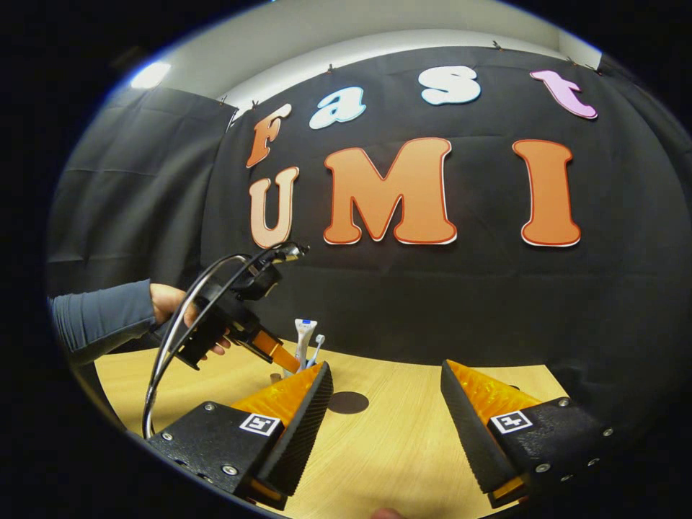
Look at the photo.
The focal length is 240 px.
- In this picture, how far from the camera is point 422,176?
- 49.8 cm.
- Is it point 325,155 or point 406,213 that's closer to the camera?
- Point 406,213.
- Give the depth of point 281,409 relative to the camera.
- 8.9 cm.
